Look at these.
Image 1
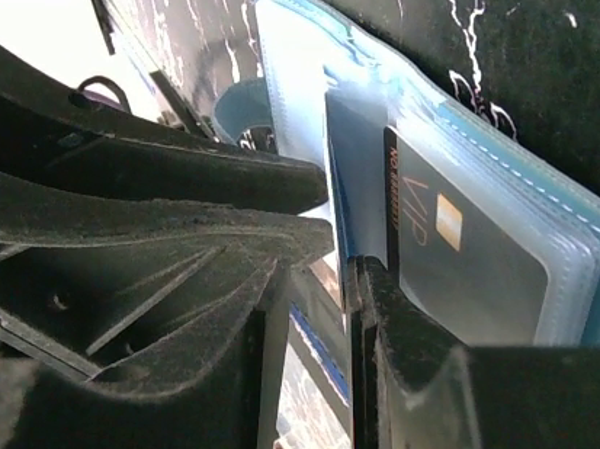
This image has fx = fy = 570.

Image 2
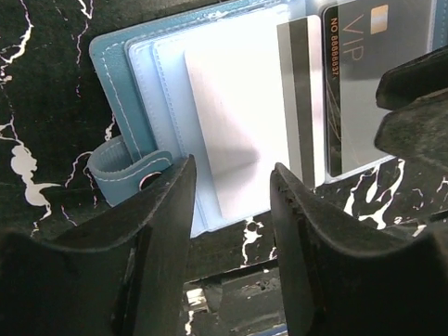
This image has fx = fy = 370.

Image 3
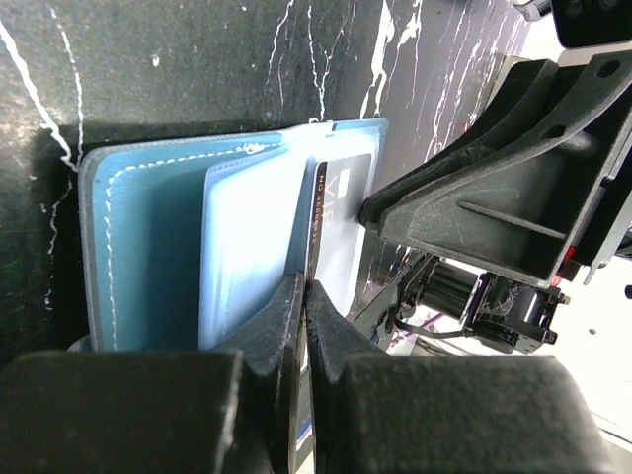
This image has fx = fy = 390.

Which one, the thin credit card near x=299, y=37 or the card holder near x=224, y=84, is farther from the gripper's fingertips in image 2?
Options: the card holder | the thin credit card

the thin credit card

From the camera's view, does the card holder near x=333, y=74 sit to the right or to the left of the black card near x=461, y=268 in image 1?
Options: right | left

left

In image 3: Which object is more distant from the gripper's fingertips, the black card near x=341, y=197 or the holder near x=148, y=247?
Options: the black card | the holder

the holder

